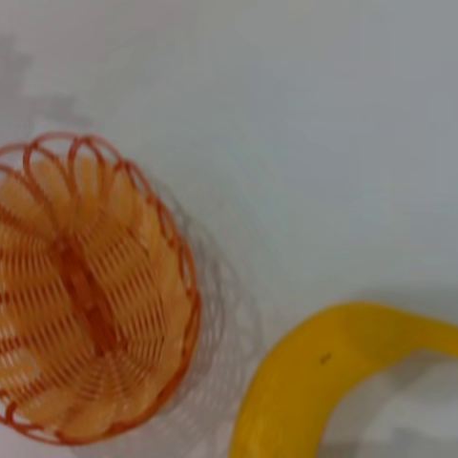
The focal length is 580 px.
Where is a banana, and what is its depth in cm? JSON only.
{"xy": [349, 341], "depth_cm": 25.9}
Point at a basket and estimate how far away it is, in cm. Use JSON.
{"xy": [72, 269], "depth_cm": 33.3}
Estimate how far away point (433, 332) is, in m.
0.265
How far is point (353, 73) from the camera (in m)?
0.363
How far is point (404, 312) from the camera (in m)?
0.275
